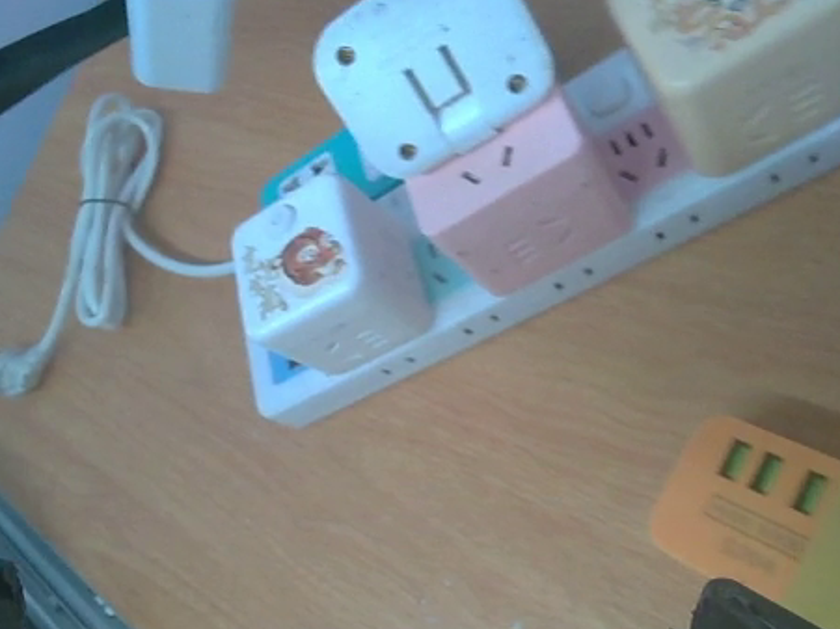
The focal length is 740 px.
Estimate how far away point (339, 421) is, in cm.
35.4
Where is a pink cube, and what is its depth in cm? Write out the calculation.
Pixel: (526, 203)
Edge pixels: (441, 250), (600, 156)
Size in the image = √((600 - 441)² + (250 - 156)²) = 185 px
True size ≈ 5.8 cm
Depth = focal length × true size / size in the image = 740 × 5.8 / 185 = 23.2 cm
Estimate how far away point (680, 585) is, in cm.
25.2
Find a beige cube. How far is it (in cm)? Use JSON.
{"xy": [740, 17], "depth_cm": 20.4}
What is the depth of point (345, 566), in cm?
33.0
